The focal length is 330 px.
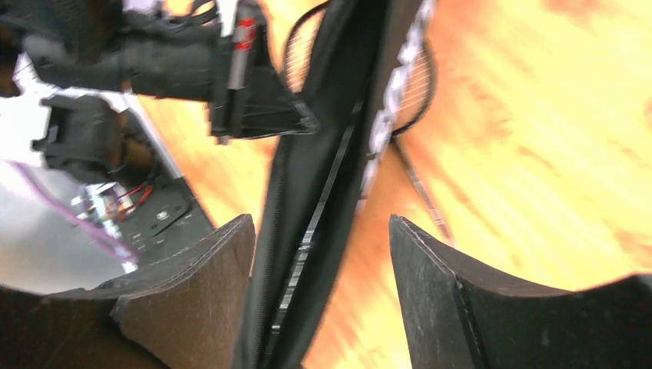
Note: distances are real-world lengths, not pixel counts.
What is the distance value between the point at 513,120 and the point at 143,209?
1.623 ft

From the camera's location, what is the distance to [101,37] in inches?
7.42

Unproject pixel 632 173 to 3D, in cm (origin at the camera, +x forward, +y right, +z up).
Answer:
(36.3, 34.4, 1.0)

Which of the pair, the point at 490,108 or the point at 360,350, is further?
the point at 490,108

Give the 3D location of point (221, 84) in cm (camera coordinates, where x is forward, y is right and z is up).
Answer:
(22.8, -7.0, 6.8)

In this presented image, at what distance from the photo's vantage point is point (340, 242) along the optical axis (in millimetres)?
314

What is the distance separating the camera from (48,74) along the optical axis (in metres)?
0.20

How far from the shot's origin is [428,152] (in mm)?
409

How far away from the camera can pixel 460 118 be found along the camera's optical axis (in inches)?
16.25

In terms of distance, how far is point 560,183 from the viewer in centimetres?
37.4

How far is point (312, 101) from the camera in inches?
11.69

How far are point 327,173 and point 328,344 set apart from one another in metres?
0.20

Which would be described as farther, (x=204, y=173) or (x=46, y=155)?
(x=204, y=173)

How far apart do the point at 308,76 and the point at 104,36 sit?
15.1 centimetres

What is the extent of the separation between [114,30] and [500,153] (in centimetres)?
39.6

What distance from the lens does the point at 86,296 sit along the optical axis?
4.7cm

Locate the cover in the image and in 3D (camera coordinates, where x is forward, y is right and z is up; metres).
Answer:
[306, 169], at (0.319, -0.016, 0.013)

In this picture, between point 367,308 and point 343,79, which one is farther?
point 367,308
